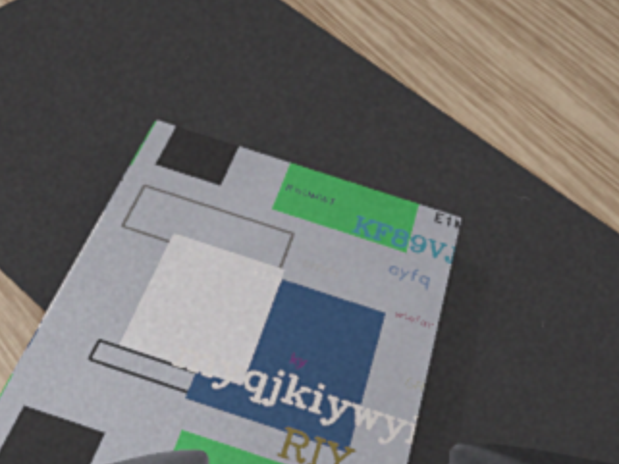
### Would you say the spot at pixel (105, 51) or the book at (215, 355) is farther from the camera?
The spot at pixel (105, 51) is further.

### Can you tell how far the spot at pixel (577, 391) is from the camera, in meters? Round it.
Depth: 0.29 m.

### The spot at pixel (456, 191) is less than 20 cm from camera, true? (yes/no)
no

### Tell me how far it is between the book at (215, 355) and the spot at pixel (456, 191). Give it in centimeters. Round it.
I'd say 15 cm.

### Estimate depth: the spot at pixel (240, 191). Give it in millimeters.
About 300 mm from the camera.

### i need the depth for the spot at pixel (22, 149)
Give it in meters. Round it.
I'd say 0.32 m.

